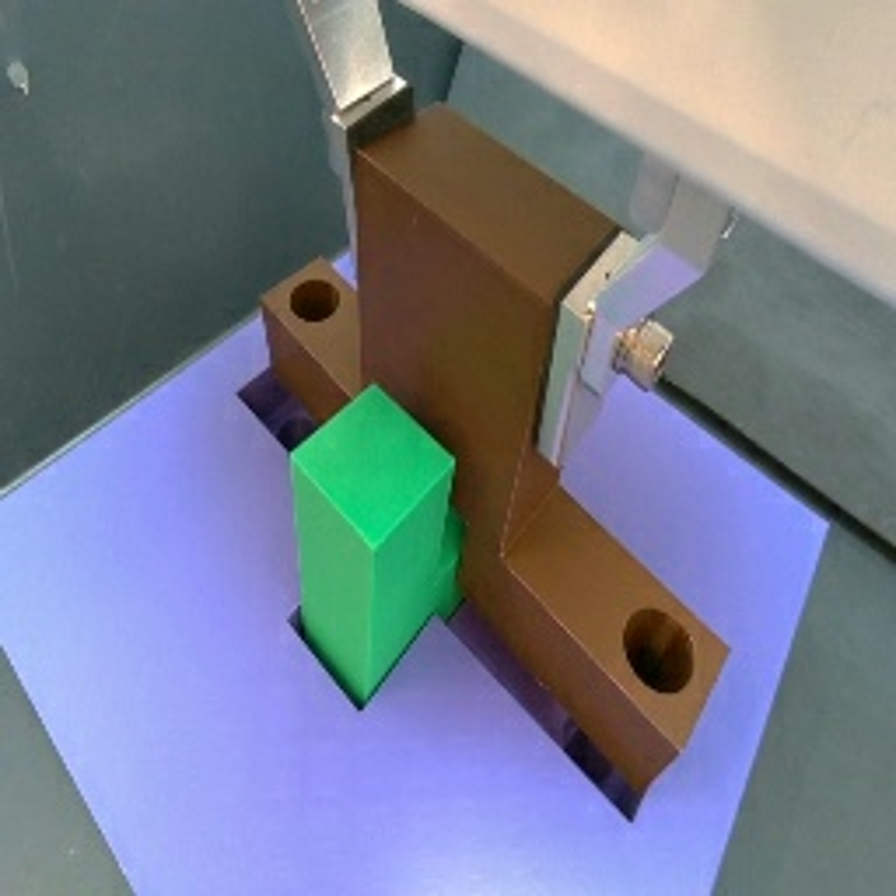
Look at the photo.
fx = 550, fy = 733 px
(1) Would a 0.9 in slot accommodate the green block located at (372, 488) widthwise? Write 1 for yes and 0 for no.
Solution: 0
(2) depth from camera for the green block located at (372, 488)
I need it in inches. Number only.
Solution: 5.4
